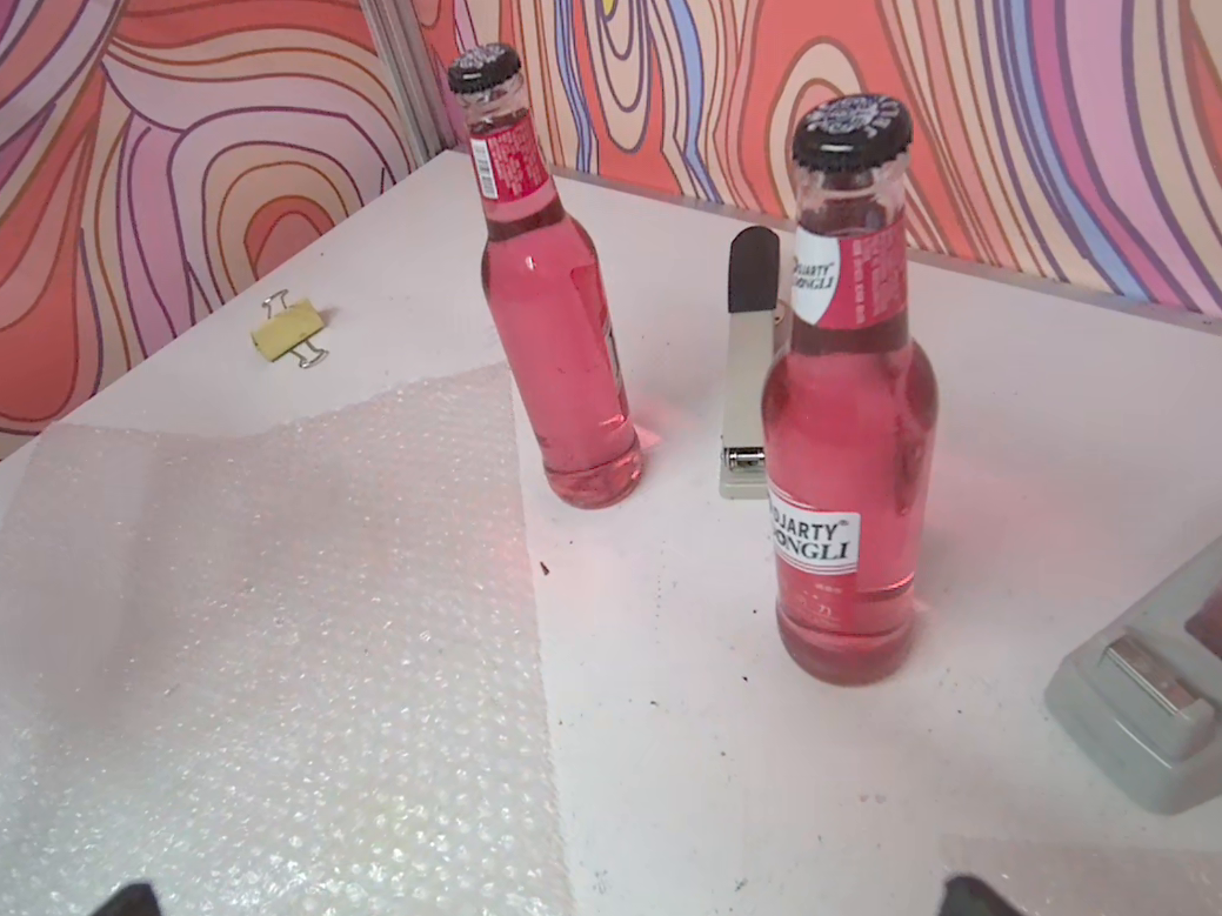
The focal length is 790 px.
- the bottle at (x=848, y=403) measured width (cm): 5.1
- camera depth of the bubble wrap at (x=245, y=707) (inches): 15.4
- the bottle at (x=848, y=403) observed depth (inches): 9.3
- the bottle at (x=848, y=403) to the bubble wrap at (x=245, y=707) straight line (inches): 12.4
